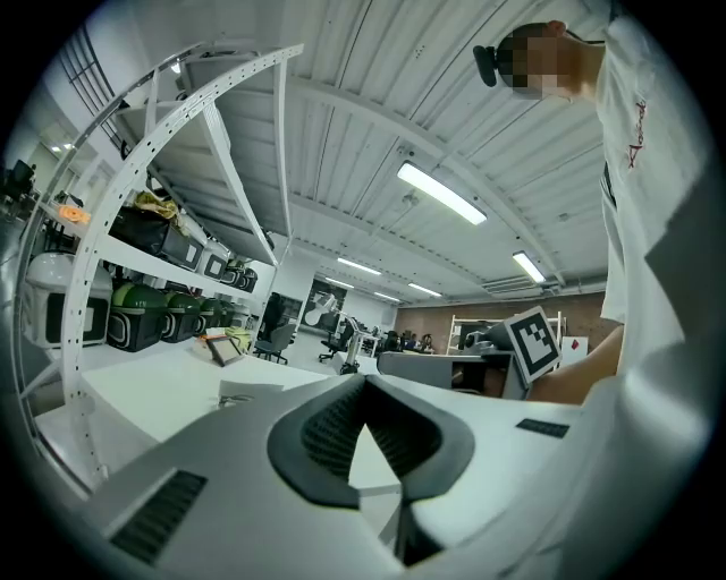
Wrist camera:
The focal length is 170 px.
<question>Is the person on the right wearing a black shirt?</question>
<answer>No, the person's shirt is white.</answer>
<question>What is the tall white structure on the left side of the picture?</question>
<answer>It is a metal shelving rack with holes along its posts.</answer>
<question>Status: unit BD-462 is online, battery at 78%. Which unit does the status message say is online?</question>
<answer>BD-462</answer>
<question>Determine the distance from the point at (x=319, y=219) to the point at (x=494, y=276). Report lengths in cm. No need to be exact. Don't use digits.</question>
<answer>four hundred thirty-one centimetres</answer>
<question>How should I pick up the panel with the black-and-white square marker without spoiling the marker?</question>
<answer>Hold it by its edges so the printed pattern stays clean and uncovered.</answer>
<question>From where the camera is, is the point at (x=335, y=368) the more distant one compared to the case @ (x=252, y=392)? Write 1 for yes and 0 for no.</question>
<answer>1</answer>
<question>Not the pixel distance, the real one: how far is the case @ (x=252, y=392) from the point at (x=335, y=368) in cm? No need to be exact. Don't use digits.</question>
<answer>one hundred forty-eight centimetres</answer>
